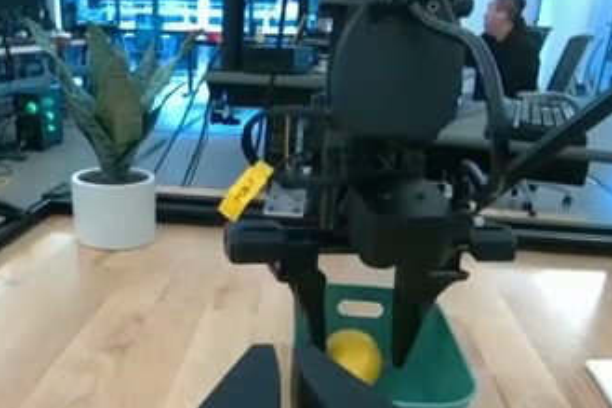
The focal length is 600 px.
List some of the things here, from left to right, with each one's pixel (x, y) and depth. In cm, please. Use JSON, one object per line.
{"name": "black computer tower", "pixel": [38, 112], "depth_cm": 456.6}
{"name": "potted snake plant", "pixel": [114, 202], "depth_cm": 65.7}

